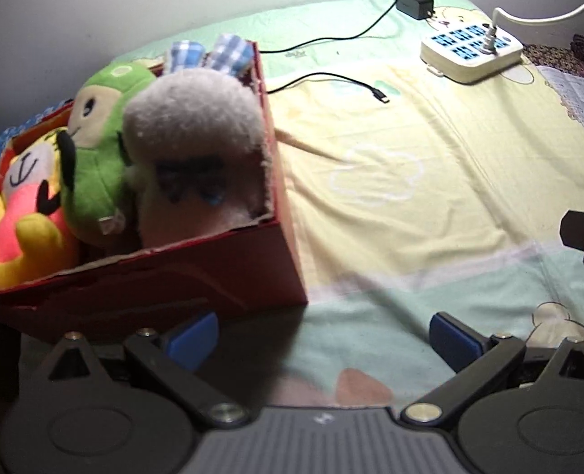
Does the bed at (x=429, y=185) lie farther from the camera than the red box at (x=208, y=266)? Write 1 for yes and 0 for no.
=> 1
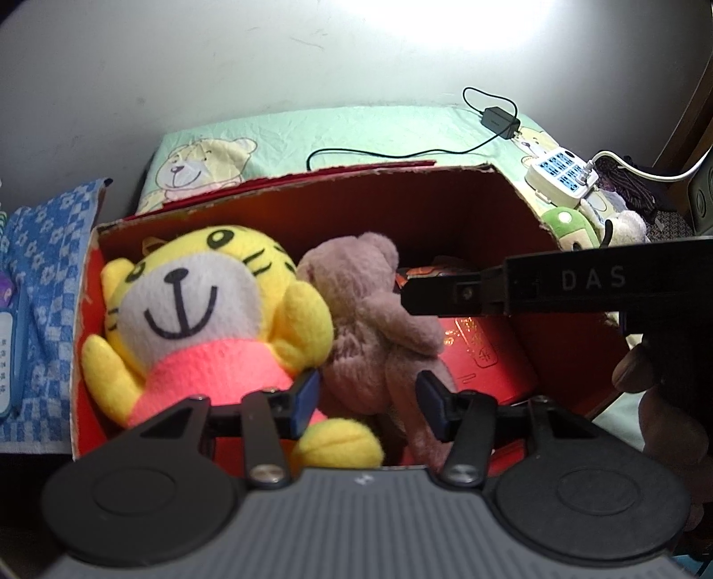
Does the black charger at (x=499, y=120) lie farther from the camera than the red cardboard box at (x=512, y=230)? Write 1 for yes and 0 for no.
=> 1
